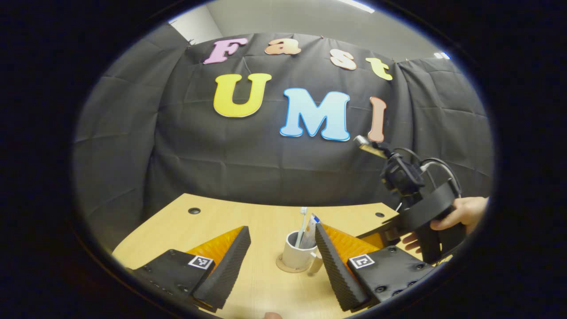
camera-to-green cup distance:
not in frame
